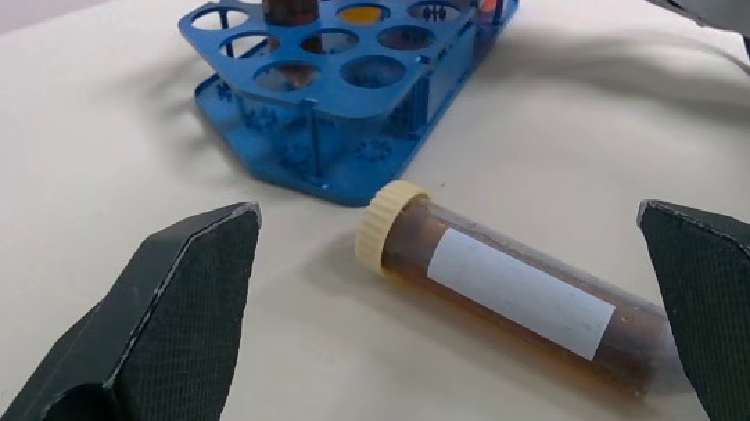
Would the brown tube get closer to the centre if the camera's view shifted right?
yes

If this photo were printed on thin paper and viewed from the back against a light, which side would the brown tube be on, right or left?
left

